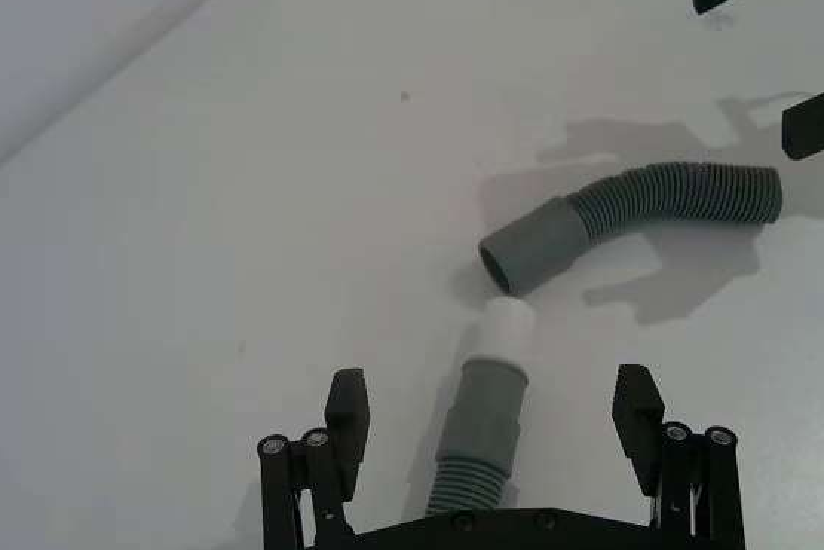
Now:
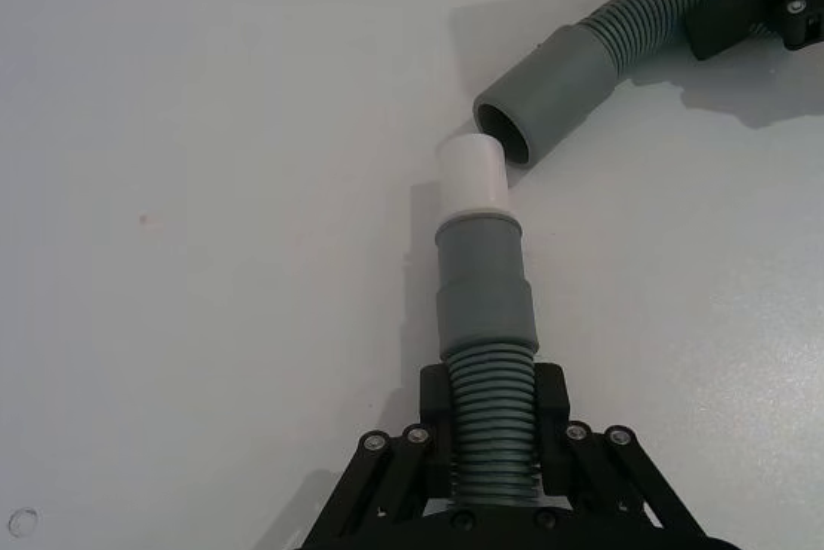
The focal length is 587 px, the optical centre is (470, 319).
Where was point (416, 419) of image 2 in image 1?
hidden
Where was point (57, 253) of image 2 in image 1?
[191, 398]
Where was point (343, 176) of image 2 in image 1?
[392, 342]
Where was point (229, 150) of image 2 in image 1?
[312, 323]
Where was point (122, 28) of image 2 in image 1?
[245, 232]
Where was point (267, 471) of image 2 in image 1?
out of view
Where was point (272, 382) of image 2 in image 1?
hidden
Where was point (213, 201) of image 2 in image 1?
[298, 361]
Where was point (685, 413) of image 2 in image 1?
hidden
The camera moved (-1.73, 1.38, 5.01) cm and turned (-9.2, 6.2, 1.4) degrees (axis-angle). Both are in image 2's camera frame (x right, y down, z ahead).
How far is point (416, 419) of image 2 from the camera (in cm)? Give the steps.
Match in image 1: hidden, so can't triangulate
Estimated depth ~ 13.4 cm
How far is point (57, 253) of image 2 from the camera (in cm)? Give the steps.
Match in image 1: (191, 398)
Lens distortion: small
Corrected for the turn = (191, 398) rotated by (9.2, -6.2, -1.4) degrees = (113, 313)
Disparity in y = 313 - 253 = 60 px
Pixels from centre = 313 - 319 = -6 px
Depth = (focal length * move down - pixels from centre * move ahead) / disparity = (587 * 1.38 - (-6) * 5.01) / 60 = (810.06 - (-30.06)) / 60 = 840.12 / 60 = 14.0 cm
